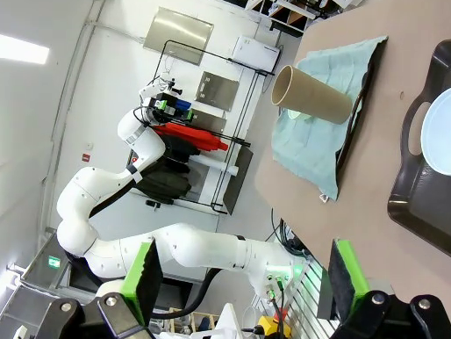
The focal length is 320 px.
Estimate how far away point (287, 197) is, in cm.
83.7
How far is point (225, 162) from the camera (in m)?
4.231
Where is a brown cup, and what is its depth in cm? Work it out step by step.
Location: (298, 92)
Endpoints: (307, 114), (317, 80)
Size in pixels = sqrt((317 - 307)**2 + (114 - 80)**2) = 35 px
True size ~ 7.1 cm
Distance = focal length * true size / size in pixels = 320 * 7.1 / 35 = 64.9 cm
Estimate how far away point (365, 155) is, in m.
0.568
